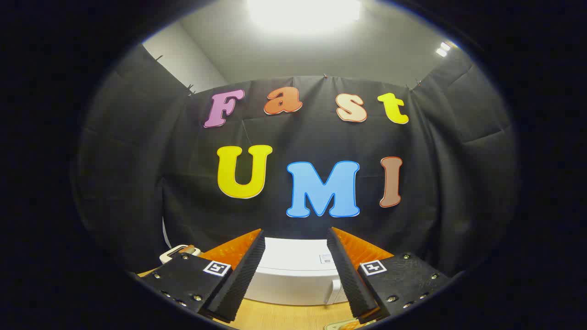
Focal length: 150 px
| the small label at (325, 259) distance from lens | 0.406 m |
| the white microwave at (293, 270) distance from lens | 0.339 m |
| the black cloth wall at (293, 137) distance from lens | 0.755 m |
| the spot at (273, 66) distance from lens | 1.664 m |
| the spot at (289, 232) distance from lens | 0.670 m |
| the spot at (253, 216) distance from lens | 0.691 m |
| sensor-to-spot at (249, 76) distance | 1.863 m |
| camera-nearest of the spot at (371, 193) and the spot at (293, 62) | The spot at (371, 193) |
